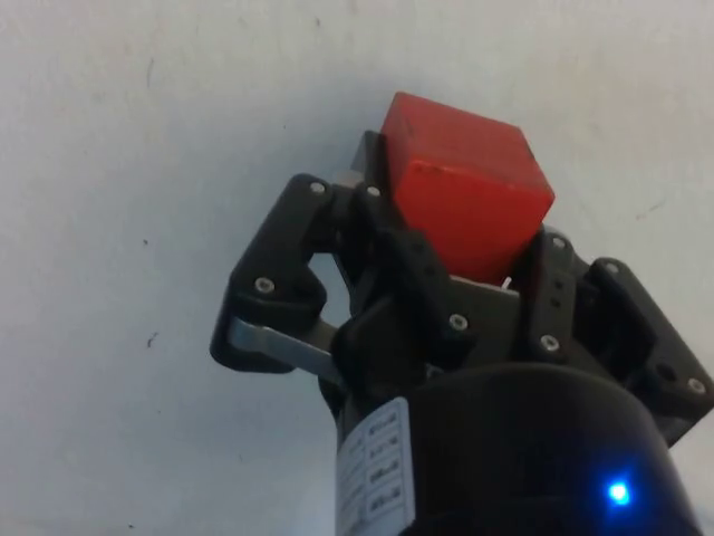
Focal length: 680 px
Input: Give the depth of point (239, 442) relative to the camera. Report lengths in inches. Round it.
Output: I'd say 19 inches.
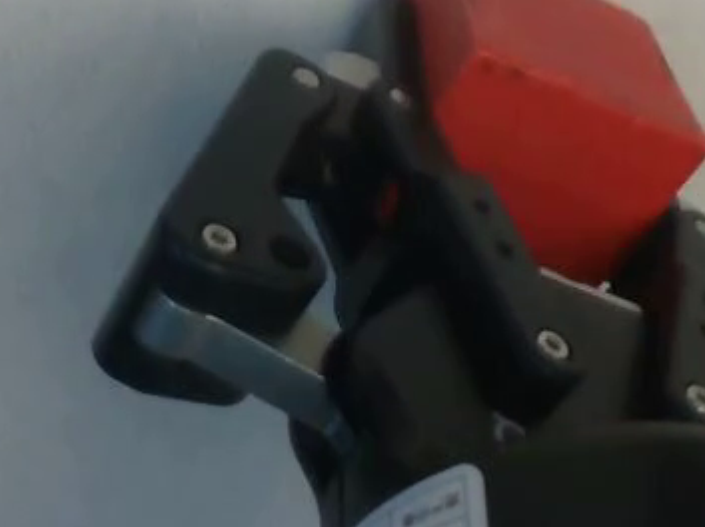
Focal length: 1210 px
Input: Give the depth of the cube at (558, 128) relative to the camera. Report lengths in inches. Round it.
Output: I'd say 8 inches.
